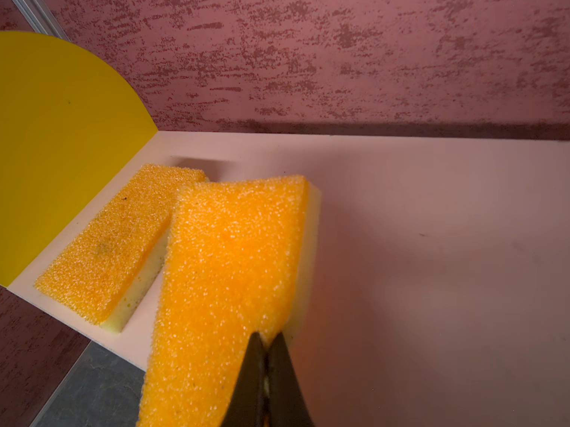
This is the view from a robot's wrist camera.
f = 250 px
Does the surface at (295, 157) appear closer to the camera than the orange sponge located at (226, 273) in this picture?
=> no
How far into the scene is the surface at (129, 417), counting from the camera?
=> approximately 476 mm
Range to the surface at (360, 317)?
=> approximately 132 mm
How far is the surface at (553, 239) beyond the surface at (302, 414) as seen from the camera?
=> approximately 78 mm
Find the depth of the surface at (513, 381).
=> approximately 110 mm
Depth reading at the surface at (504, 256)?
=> approximately 139 mm
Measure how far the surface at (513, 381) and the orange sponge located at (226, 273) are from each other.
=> approximately 119 mm
